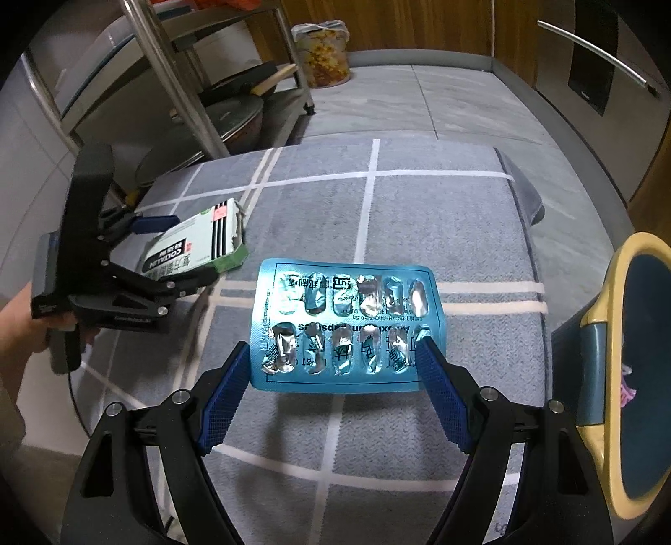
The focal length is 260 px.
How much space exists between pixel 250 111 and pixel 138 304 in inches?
17.18

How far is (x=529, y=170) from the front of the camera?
1.586 feet

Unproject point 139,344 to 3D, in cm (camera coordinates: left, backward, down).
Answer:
(19.1, -19.2, 6.5)

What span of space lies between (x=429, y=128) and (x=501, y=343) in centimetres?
69.6

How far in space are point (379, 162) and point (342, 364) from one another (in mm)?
199

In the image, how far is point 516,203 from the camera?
17.8 cm

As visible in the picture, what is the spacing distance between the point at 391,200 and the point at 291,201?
9.3cm

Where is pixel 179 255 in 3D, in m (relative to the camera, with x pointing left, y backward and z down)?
(0.144, -0.207, -0.021)

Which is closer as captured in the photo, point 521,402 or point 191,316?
point 521,402

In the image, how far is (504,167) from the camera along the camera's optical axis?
199mm

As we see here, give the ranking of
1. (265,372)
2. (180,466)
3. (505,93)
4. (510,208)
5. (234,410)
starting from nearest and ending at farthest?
1. (180,466)
2. (234,410)
3. (265,372)
4. (510,208)
5. (505,93)

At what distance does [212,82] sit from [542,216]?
111.2 cm

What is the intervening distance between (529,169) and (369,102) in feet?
1.878

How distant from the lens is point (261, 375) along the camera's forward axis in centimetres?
10.4

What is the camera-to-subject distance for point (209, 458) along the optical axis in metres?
0.133

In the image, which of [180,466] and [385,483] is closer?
[180,466]

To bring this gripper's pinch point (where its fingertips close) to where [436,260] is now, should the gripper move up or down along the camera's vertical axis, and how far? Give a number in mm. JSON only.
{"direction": "up", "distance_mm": 48}

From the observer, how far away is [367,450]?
124 mm

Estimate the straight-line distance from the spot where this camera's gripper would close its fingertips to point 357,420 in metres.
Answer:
0.049

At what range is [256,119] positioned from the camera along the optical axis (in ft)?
1.367

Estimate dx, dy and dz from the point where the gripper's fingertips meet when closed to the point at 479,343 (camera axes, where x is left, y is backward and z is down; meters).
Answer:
(-0.087, -0.009, 0.004)

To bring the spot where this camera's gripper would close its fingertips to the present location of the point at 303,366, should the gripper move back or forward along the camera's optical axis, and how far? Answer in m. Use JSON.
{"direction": "back", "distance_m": 0.020}

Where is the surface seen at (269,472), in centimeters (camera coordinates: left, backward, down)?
(4.2, -12.5, 12.2)

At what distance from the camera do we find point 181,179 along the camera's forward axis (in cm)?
31.1

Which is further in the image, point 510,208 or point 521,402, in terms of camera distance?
point 510,208

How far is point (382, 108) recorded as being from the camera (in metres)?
0.717

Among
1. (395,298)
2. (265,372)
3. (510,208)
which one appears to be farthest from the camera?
(510,208)
